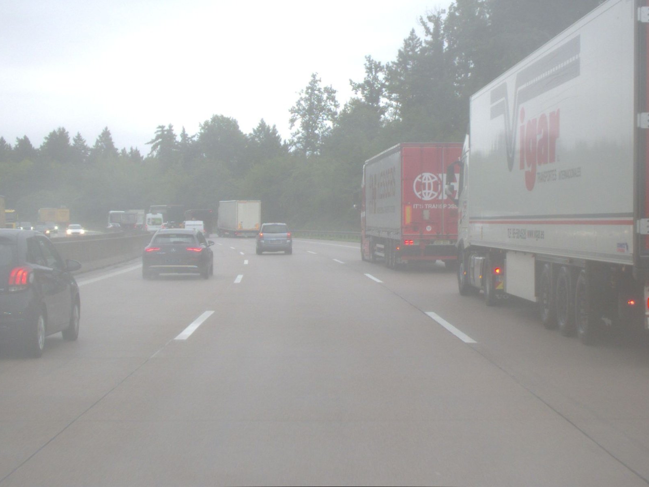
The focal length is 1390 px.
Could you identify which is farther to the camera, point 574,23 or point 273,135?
point 273,135

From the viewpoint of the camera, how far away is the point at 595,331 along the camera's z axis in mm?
13534

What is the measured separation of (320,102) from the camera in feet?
136

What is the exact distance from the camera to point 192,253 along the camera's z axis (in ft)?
119

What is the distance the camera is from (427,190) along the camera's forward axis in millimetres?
41267

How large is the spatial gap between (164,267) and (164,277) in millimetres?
253

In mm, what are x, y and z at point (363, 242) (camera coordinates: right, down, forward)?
(1170, -35, 41397)

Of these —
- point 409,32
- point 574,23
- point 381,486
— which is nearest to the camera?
point 381,486

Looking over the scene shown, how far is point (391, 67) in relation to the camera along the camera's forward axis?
41055 millimetres

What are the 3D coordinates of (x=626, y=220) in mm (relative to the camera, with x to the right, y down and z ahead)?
(2953, -225, 13586)

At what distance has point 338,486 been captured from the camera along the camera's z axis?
26.8 ft

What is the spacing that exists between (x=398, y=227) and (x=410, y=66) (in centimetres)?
765

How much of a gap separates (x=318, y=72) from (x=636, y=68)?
91.9 feet

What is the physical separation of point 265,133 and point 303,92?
1651 millimetres

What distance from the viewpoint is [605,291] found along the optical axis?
13.5 meters

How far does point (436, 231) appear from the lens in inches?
1621

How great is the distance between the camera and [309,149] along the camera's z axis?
4124 centimetres

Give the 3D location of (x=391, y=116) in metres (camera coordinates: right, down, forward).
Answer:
(1.98, -3.74, 41.13)

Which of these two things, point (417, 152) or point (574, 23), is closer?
point (574, 23)

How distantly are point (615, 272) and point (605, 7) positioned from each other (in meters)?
2.54

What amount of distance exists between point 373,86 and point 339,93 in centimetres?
102

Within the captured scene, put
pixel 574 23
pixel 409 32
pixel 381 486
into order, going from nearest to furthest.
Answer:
1. pixel 381 486
2. pixel 574 23
3. pixel 409 32

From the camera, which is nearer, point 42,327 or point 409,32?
point 42,327
